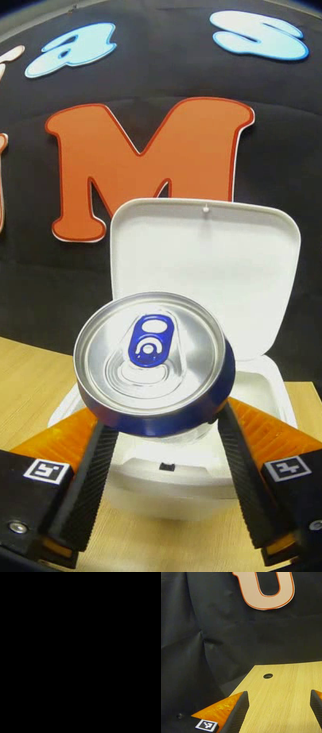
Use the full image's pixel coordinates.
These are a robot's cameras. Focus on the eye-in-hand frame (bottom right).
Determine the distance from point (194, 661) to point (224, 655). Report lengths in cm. roughly 19.4 centimeters
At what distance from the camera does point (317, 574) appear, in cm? roughly 37.5 centimeters
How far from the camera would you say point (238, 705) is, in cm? roughly 12.1 centimeters
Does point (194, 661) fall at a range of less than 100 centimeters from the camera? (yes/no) yes
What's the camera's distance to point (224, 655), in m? roughly 0.788 meters
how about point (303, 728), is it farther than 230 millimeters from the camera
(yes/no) yes
